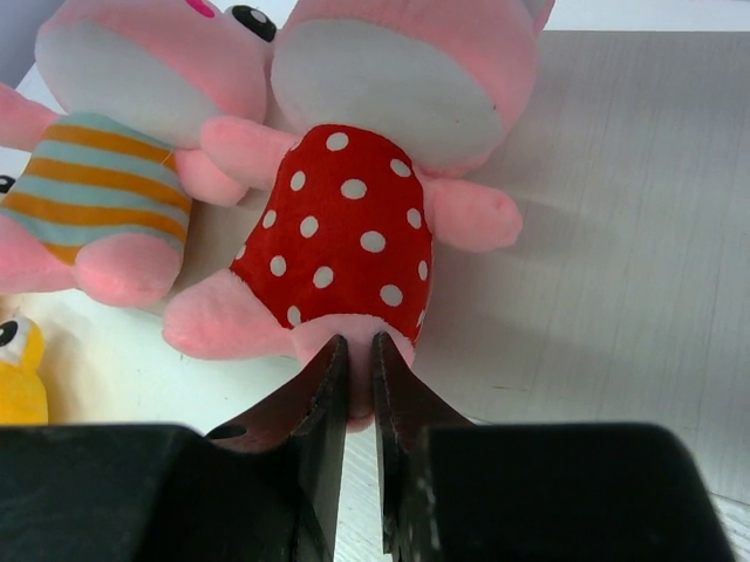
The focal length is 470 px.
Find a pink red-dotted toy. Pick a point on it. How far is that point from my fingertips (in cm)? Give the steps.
Where the fingertips would meet: pixel (361, 344), depth ~ 14.9 cm
Pink red-dotted toy: pixel (402, 93), depth ~ 15.6 cm
Ahead = object depth - fingertip depth = 15.6 - 14.9 = 0.7 cm
Right of the fingertips ~ 1.4 cm
Down from the fingertips ~ -8.4 cm
Distance = sqrt(ahead**2 + right**2 + down**2) = sqrt(0.7**2 + 1.4**2 + (-8.4)**2) = 8.5 cm
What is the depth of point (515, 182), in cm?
21.2
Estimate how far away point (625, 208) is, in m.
0.192
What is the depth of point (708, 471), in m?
0.155
